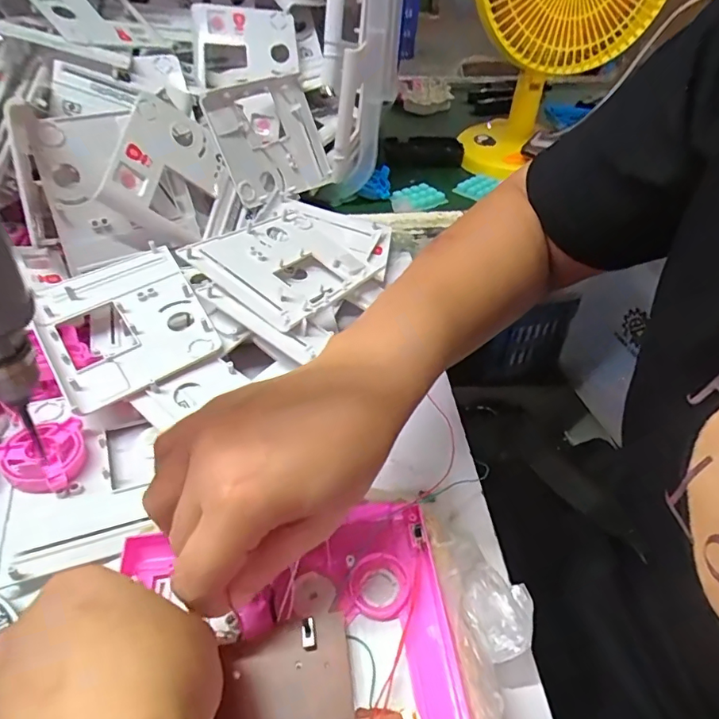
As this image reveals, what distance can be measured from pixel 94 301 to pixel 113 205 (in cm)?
8.5

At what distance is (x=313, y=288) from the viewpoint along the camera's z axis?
44.7cm

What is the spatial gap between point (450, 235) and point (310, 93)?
14.50 inches

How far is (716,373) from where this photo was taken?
0.692ft

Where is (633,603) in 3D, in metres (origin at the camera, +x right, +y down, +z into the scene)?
(0.150, 0.133, 0.278)

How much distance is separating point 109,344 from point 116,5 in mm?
409

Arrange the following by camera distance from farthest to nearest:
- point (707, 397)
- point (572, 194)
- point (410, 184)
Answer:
point (410, 184), point (572, 194), point (707, 397)

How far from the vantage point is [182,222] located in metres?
0.492

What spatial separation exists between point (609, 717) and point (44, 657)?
269mm

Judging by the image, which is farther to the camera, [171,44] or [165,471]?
[171,44]

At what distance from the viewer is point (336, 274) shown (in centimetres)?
47.4

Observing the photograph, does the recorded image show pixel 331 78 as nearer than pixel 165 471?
No

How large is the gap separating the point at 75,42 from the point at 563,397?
36.95 inches

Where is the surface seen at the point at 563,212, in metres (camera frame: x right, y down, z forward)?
(0.128, -0.093, 0.321)

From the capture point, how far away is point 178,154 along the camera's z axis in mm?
469

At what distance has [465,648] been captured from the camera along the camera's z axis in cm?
23.6

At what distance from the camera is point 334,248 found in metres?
0.484

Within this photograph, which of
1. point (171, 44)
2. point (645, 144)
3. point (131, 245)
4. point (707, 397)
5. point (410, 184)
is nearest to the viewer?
point (707, 397)

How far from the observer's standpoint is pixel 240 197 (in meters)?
0.520

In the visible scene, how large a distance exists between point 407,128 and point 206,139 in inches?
18.17

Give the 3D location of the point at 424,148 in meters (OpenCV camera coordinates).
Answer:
(0.093, -0.302, 0.727)

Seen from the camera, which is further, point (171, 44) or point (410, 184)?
point (410, 184)

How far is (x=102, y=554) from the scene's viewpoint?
0.304m
